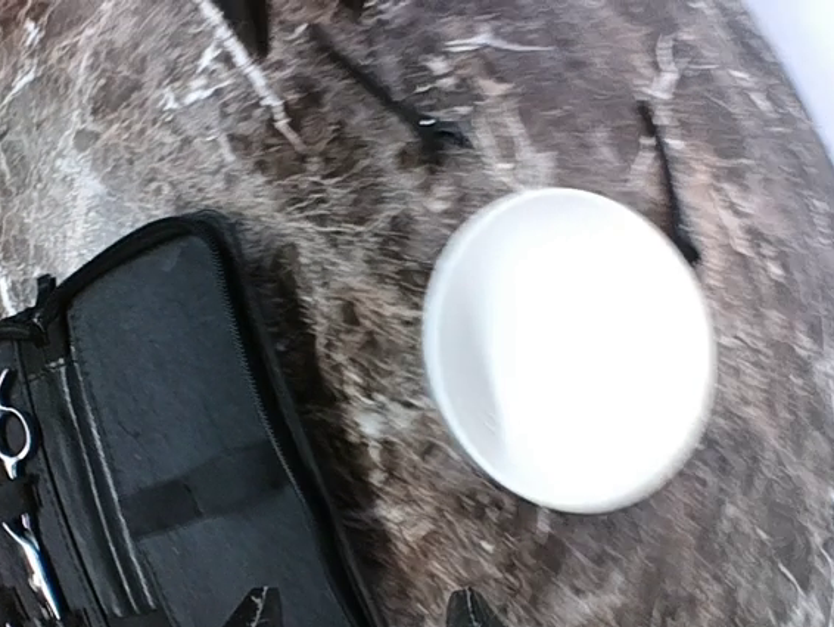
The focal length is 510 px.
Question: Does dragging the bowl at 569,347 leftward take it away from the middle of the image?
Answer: no

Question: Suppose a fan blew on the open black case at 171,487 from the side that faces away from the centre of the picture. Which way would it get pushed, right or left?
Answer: right

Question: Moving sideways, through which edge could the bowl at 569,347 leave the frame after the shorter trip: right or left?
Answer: right

